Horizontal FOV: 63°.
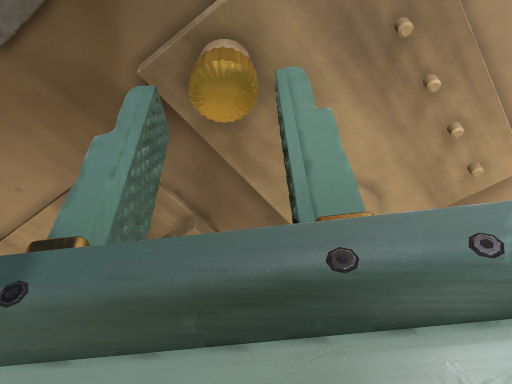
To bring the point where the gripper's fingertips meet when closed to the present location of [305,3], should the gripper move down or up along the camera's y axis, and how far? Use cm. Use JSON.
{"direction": "up", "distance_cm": 4.0}

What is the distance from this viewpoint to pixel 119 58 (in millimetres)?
178

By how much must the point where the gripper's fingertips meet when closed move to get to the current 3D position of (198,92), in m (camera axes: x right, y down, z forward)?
(-0.008, -0.004, 0.004)

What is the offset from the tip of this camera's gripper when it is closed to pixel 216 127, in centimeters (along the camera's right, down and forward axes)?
(-0.6, 0.2, 4.5)

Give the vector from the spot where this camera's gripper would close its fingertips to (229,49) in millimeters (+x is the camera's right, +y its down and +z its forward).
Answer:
(3, -21, 6)

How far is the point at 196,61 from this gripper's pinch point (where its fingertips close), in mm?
22

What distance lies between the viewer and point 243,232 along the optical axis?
6.8cm

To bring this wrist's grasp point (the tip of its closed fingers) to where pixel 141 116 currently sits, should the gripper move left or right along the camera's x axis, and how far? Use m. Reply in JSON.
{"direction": "left", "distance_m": 0.022}

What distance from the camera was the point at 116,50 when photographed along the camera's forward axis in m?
0.176

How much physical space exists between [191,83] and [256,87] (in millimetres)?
24

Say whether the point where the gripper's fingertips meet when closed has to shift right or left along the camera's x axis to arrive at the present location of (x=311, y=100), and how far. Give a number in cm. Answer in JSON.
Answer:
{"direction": "right", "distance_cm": 2.9}

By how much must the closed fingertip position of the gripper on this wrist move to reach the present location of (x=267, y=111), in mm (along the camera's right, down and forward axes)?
(18, -4, 40)

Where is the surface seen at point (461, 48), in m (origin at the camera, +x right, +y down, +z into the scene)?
(0.085, -0.059, 0.172)

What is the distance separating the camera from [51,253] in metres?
0.069

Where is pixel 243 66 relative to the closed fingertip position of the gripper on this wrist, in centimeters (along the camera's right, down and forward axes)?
(0.8, -1.3, 0.1)

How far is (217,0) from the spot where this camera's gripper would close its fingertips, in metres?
0.045

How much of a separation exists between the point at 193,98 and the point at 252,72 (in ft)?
0.078

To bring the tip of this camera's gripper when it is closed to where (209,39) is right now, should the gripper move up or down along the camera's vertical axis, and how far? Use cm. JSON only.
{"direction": "up", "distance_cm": 2.9}

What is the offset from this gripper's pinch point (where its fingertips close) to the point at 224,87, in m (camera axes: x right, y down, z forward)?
(0.001, -0.006, 0.003)

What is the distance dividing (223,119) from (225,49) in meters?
0.026
